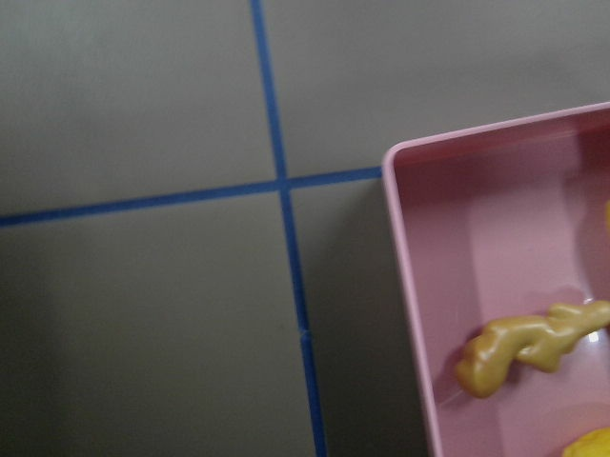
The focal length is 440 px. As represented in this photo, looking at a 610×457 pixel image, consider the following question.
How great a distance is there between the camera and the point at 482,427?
0.394 meters

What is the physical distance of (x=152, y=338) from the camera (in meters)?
0.410

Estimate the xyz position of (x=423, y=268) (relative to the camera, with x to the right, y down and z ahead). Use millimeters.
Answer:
(103, 33, 385)

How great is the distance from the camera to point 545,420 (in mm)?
391

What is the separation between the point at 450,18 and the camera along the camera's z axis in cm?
37.1

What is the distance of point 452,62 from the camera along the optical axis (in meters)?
0.374

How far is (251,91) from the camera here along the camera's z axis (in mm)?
386

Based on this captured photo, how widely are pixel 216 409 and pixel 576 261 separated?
0.345 metres

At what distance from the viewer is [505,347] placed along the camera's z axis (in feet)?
1.190

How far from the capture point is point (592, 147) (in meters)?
0.370

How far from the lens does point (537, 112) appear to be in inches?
14.65

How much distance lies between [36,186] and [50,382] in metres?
0.186

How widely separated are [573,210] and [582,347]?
4.69 inches

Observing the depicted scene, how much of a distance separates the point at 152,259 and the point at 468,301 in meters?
0.284

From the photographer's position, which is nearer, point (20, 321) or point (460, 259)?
point (460, 259)

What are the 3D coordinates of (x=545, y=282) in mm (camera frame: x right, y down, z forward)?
(207, 44, 381)

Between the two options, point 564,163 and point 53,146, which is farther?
point 53,146

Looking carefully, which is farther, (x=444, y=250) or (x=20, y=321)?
(x=20, y=321)

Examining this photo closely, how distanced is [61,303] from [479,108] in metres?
0.414

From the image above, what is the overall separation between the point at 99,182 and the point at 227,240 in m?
0.127

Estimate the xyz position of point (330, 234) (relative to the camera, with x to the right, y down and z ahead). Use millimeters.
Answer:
(22, 3, 392)
